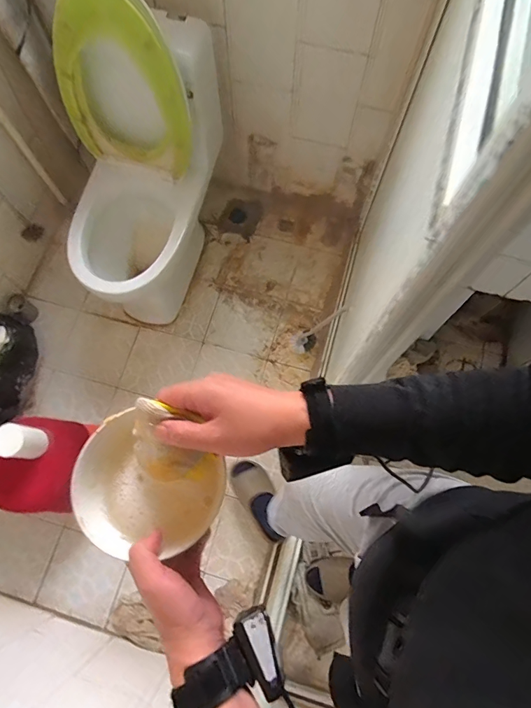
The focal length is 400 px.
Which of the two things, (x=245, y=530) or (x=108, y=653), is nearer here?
(x=108, y=653)

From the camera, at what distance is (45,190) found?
1611 millimetres

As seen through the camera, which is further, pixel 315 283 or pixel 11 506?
pixel 315 283

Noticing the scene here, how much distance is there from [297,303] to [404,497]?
1131 mm

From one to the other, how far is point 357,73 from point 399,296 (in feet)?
3.730

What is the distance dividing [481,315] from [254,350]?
86.6 cm

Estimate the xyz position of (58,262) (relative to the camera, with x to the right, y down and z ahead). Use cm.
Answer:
(-84.6, -36.6, 166.6)

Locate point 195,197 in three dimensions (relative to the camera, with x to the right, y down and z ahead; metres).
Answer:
(-0.229, -0.504, 1.362)

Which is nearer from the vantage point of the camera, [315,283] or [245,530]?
[245,530]

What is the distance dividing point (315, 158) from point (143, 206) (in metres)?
0.703

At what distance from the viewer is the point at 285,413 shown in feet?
1.104

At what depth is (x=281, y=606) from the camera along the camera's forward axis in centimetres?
123.4

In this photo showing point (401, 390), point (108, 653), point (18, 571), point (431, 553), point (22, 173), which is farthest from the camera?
point (22, 173)

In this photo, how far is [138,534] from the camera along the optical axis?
384 millimetres

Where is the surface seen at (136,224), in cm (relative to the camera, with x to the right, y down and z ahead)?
(-41.9, -41.4, 133.7)

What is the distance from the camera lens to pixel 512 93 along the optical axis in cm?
41.5

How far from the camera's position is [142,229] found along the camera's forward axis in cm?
135.1

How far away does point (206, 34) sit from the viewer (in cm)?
113.9

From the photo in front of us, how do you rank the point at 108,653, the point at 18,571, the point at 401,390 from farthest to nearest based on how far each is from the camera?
the point at 18,571 → the point at 108,653 → the point at 401,390

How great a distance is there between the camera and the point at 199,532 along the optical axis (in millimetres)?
377

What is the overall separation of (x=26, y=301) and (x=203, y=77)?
1.041 m

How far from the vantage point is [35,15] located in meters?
1.318

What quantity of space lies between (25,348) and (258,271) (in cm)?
92.0
